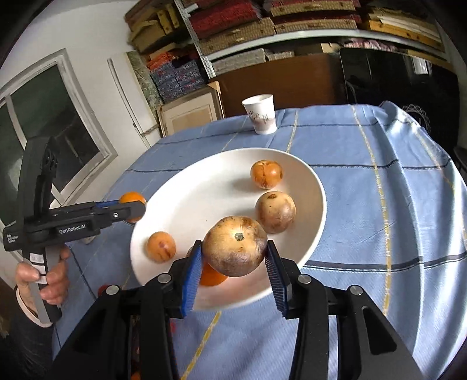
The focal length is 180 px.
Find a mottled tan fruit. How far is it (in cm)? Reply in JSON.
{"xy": [234, 245], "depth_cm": 10.7}
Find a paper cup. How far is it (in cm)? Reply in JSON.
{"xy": [260, 106], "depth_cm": 35.2}
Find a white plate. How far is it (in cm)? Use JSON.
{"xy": [216, 188], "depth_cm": 29.1}
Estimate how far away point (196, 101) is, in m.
1.215
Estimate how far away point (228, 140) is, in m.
0.441
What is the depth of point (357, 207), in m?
0.183
